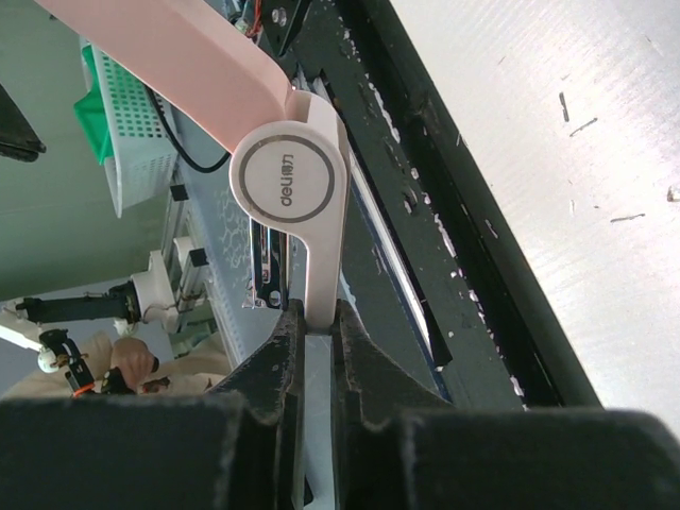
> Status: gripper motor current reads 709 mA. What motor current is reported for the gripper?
The reported gripper motor current is 709 mA.
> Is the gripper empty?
No, it is not.
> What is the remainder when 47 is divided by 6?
The remainder is 5.
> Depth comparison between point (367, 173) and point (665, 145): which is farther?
Point (367, 173).
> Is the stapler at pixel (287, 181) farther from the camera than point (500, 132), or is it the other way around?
Point (500, 132).
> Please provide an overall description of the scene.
A black gripper holds a pale pink and white object with a round emblem above a cluttered work area. A light, scratched surface lies on the right beside a worn dark edge, while a perforated basket and part of another robotic device appear on the left. A person's hand is also partly visible in the lower left.
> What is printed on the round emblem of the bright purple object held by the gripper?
The held object is pale pink and white rather than bright purple, and its emblem bears the word "deli".
